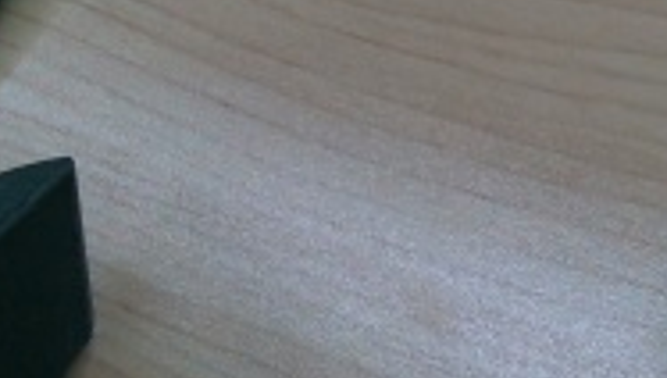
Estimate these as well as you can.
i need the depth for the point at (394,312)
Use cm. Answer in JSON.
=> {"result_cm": 10.1}
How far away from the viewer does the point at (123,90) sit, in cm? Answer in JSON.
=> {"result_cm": 11.7}
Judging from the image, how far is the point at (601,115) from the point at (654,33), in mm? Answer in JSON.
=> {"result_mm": 18}
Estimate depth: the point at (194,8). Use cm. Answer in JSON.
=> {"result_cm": 12.2}
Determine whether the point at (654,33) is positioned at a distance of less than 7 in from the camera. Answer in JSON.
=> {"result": true}
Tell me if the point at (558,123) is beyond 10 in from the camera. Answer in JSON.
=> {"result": false}
